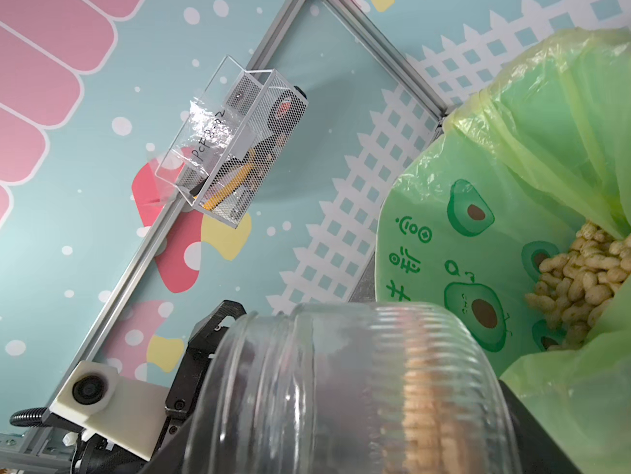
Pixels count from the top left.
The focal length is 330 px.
| point x=296, y=163 observed depth | 74.5 centimeters. |
| estimated depth of point x=296, y=267 | 79.2 centimeters. |
| d_depth(point x=463, y=22, point x=624, y=220) | 30.9 centimeters. |
| distance point x=78, y=197 to point x=624, y=220 | 78.6 centimeters. |
